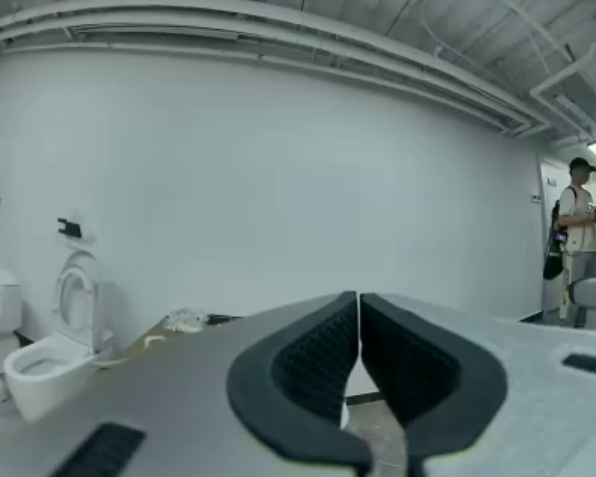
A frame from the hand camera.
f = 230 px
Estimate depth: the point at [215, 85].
1.46 metres

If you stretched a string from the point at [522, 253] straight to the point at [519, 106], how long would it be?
1.62 metres

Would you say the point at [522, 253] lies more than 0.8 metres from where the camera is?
yes

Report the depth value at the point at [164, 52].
1.40 metres

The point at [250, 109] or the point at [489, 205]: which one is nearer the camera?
the point at [250, 109]

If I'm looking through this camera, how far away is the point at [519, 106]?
1.23 metres

